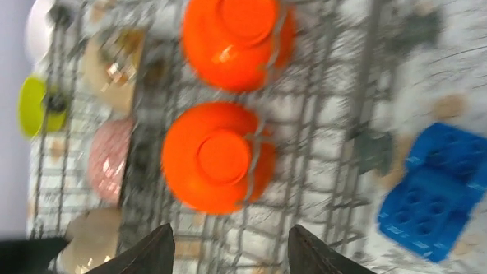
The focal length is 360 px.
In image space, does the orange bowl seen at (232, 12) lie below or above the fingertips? above
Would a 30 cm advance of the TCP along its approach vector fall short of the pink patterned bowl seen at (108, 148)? no
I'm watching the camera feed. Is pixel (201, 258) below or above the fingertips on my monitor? below
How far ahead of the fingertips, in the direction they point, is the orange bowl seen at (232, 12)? around 209 mm
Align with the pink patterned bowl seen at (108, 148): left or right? left
